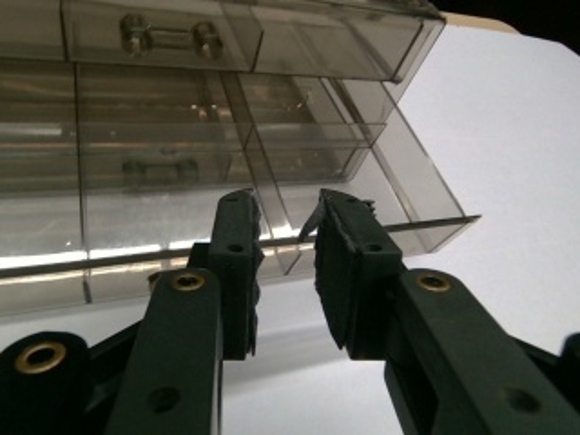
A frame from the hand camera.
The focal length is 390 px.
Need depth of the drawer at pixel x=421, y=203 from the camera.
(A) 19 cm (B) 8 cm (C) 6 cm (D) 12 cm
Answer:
A
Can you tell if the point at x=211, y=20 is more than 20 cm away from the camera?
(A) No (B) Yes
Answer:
A
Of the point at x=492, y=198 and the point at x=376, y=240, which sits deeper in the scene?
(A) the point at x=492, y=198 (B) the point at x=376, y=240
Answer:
A
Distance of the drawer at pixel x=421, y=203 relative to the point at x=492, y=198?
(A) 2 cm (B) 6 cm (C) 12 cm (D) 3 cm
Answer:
C
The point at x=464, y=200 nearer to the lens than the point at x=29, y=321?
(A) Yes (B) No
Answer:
B
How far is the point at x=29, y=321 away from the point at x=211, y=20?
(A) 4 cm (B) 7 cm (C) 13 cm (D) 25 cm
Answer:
C
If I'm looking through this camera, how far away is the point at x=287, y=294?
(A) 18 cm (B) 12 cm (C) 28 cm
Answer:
A
